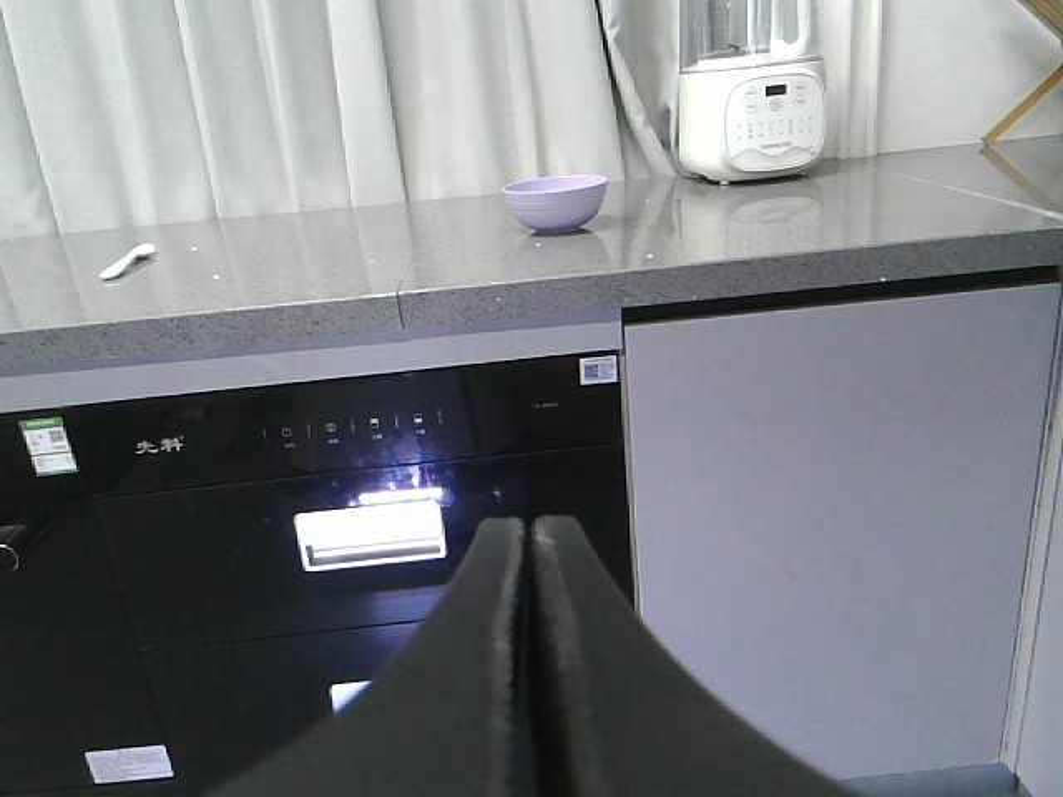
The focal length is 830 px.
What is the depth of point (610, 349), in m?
0.889
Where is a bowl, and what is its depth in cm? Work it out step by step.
Position in the image: (558, 203)
Edge pixels: (510, 208), (601, 200)
Size in pixels = sqrt((601 - 510)^2 + (208 - 200)^2) = 91 px
Actual size: about 11.3 cm
Distance = focal length * actual size / size in pixels = 830 * 11.3 / 91 = 103.1 cm
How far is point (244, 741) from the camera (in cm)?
105.8
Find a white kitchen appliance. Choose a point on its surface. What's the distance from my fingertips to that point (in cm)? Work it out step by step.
Where the fingertips would meet: pixel (532, 580), depth: about 12.0 cm
White kitchen appliance: pixel (751, 115), depth: about 121.1 cm
Forward = object depth - fingertip depth = 121.1 - 12.0 = 109.1 cm
Right of the fingertips: about 31.8 cm
Down from the fingertips: about -40.2 cm
Straight-line distance = sqrt(forward^2 + right^2 + down^2) = sqrt(109.1^2 + 31.8^2 + (-40.2)^2) = 120.5 cm
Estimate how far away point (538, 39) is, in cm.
138.9
